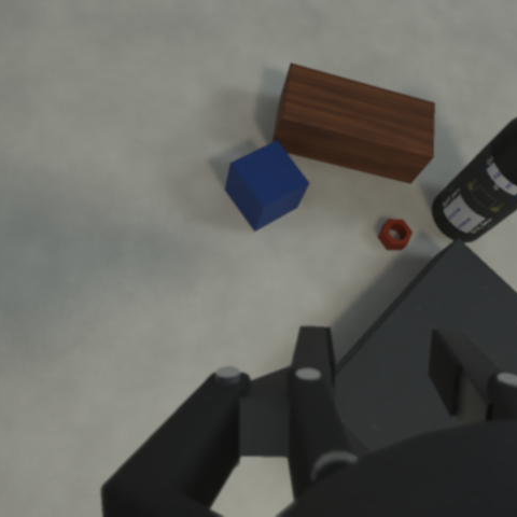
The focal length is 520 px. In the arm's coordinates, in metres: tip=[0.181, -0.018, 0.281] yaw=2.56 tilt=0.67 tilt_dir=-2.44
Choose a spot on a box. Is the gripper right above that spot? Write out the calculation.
Box: pixel (399, 347)
Spot straight below the gripper: (260, 418)
Error right in the image ≈ 0.072 m
Error up in the image ≈ 0.039 m
Image right, in the arm's axes = (cos(yaw), sin(yaw)) = (cos(2.56), sin(2.56)) = (-0.836, 0.549)
Image up, in the arm's axes = (-sin(yaw), cos(yaw)) = (-0.549, -0.836)
Move = error right × image right + error up × image up = 0.072 × (-0.836, 0.549) + 0.039 × (-0.549, -0.836) = (-0.082, 0.007) m
Target = tip + move = (0.181, -0.018) + (-0.082, 0.007) = (0.099, -0.011) m
Distance to move = √((-0.082)² + 0.007²) = 0.082 m
Lined up (within 0.02 m)? 0.082 ≥ 0.02, so no
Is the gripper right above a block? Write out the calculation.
Block: pixel (265, 184)
Spot straight below the gripper: (260, 418)
Error right in the image ≈ -0.010 m
Error up in the image ≈ 0.131 m
Image right, in the arm's axes = (cos(yaw), sin(yaw)) = (cos(2.56), sin(2.56)) = (-0.836, 0.549)
Image up, in the arm's axes = (-sin(yaw), cos(yaw)) = (-0.549, -0.836)
Move = error right × image right + error up × image up = -0.010 × (-0.836, 0.549) + 0.131 × (-0.549, -0.836) = (-0.064, -0.115) m
Target = tip + move = (0.181, -0.018) + (-0.064, -0.115) = (0.117, -0.133) m
Distance to move = √((-0.064)² + (-0.115)²) = 0.132 m
Lined up (within 0.02 m)? 0.132 ≥ 0.02, so no
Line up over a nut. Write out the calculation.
Nut: pixel (400, 229)
Spot straight below the gripper: (260, 418)
Error right in the image ≈ 0.091 m
Error up in the image ≈ 0.129 m
Image right, in the arm's axes = (cos(yaw), sin(yaw)) = (cos(2.56), sin(2.56)) = (-0.836, 0.549)
Image up, in the arm's axes = (-sin(yaw), cos(yaw)) = (-0.549, -0.836)
Move = error right × image right + error up × image up = 0.091 × (-0.836, 0.549) + 0.129 × (-0.549, -0.836) = (-0.147, -0.058) m
Target = tip + move = (0.181, -0.018) + (-0.147, -0.058) = (0.034, -0.076) m
Distance to move = √((-0.147)² + (-0.058)²) = 0.158 m
Lined up already (within 0.02 m)? 0.158 ≥ 0.02, so no
